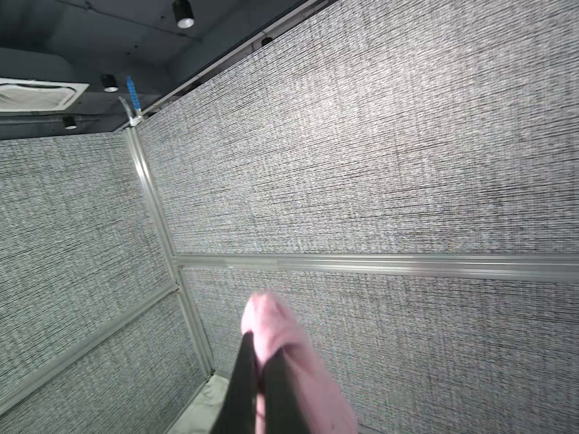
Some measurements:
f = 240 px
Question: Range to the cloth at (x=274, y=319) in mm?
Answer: 93 mm

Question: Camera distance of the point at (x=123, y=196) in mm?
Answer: 767 mm

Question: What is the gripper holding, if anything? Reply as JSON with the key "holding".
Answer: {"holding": "pink cloth"}

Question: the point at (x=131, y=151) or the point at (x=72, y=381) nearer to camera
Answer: The point at (x=72, y=381)

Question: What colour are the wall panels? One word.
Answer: Grey

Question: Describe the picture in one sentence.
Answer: A dark gripper holds up a soft pink cloth in front of grey textured partition walls with metal frames, under a dark ceiling with spotlights.

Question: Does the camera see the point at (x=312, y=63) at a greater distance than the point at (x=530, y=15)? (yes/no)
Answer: Yes

